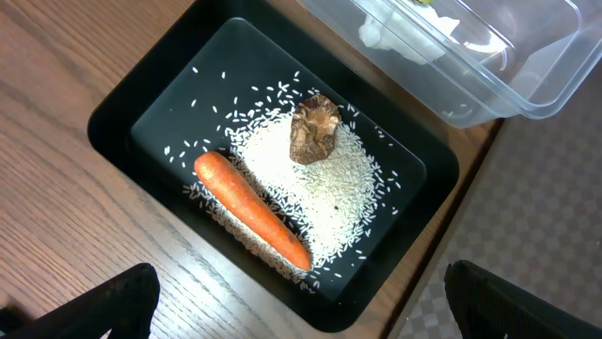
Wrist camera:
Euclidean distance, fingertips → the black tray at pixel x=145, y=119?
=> 252 mm
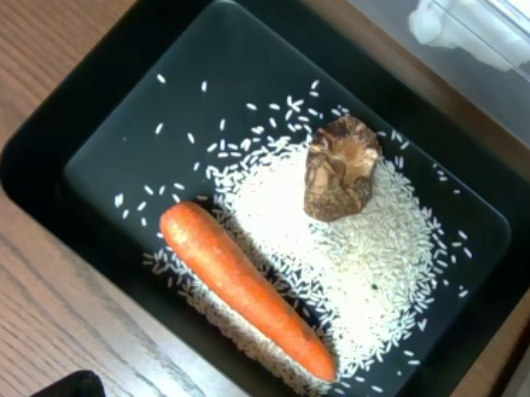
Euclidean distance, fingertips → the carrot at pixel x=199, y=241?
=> 174 mm
